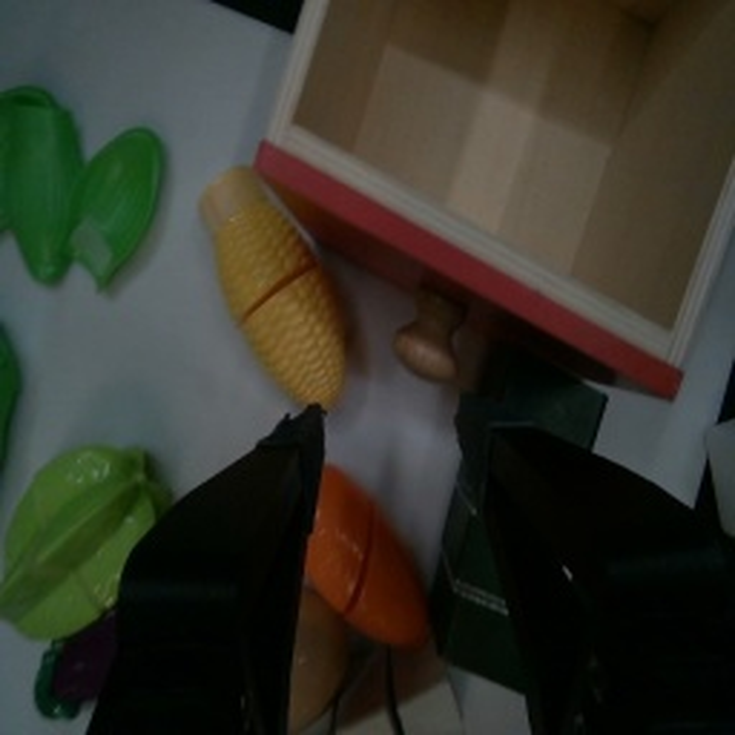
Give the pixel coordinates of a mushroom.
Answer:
(432,348)

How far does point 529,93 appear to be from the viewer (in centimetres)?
19.2

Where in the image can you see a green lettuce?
(87, 532)

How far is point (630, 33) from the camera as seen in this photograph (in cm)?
18.9

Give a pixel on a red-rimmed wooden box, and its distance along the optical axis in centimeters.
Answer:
(518, 144), 19.3 centimeters

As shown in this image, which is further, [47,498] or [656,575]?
[47,498]

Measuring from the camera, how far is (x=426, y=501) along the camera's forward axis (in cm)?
19.4

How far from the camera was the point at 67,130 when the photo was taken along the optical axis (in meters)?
0.199

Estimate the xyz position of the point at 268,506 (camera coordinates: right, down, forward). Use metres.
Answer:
(-0.020, 0.021, 0.087)

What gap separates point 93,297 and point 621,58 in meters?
0.247

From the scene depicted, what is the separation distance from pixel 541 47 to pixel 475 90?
0.031m

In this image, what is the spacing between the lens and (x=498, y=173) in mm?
193

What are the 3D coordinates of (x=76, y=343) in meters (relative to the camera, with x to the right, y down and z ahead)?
(-0.137, -0.008, 0.208)

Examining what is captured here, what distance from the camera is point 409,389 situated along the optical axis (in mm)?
196

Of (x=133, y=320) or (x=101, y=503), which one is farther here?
(x=133, y=320)

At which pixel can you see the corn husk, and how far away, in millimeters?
(73, 188), 200 millimeters

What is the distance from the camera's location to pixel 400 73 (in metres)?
0.197

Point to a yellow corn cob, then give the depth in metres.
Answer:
(274, 288), 0.169 metres

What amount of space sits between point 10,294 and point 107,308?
0.159 feet

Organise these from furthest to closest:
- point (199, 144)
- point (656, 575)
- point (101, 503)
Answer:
point (199, 144)
point (101, 503)
point (656, 575)

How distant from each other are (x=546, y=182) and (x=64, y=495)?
0.724ft

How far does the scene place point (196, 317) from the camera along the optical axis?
0.673ft
